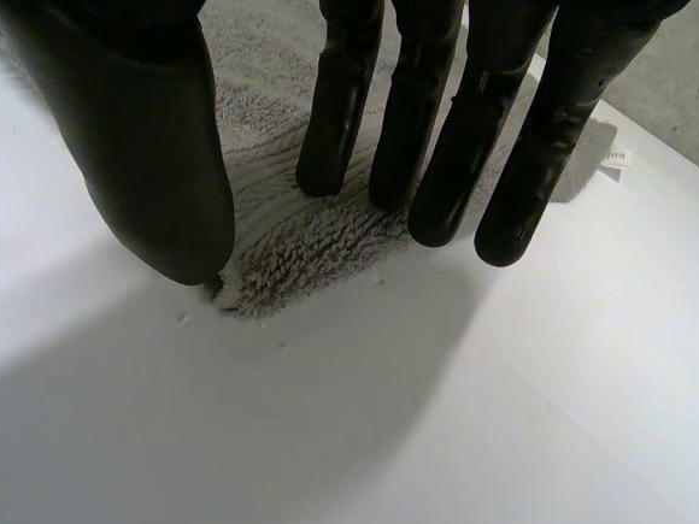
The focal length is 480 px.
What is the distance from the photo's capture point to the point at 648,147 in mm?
522

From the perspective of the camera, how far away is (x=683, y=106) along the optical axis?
53.4cm

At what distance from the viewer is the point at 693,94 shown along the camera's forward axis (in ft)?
1.72

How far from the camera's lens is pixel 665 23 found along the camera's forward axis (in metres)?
0.51

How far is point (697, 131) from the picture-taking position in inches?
21.12

